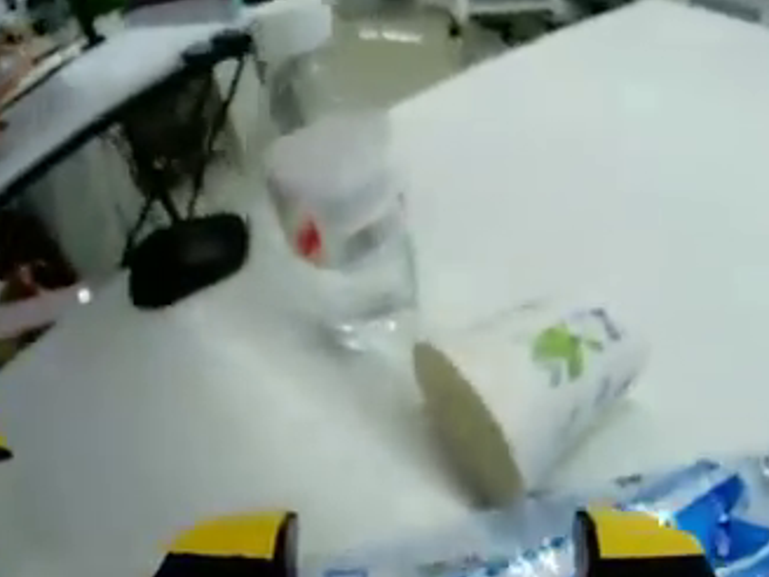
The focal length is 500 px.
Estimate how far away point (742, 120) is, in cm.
39.3
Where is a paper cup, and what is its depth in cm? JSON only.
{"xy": [519, 385], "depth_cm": 16.5}
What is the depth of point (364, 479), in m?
0.211
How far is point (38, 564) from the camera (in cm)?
18.4
